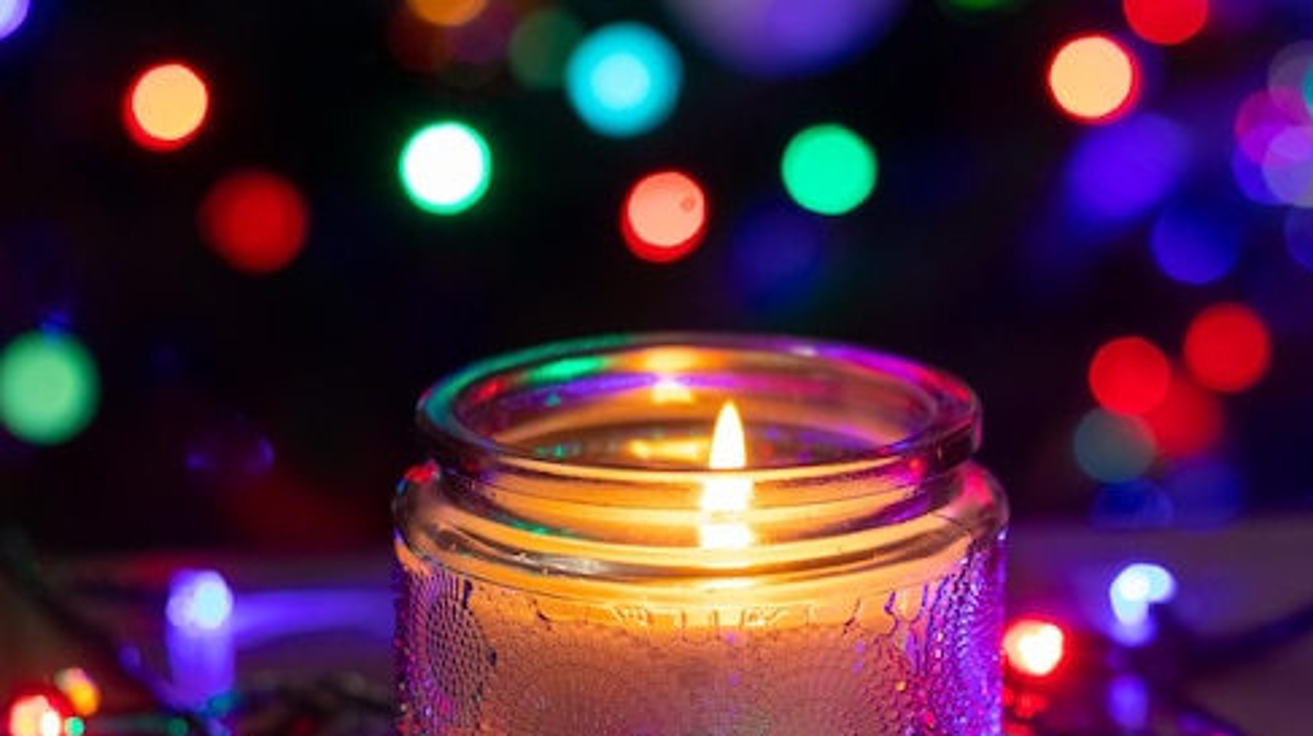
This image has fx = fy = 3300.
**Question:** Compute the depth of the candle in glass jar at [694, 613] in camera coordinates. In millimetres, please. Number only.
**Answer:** 409

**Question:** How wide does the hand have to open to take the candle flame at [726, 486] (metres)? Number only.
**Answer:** 0.005

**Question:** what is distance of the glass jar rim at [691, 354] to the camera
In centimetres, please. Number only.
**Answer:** 47.5

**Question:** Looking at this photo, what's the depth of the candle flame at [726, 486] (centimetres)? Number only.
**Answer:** 40.8

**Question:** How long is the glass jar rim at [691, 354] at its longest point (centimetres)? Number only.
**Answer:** 7.7

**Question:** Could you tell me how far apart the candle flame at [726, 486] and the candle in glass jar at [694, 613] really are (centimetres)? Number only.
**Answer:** 1.6

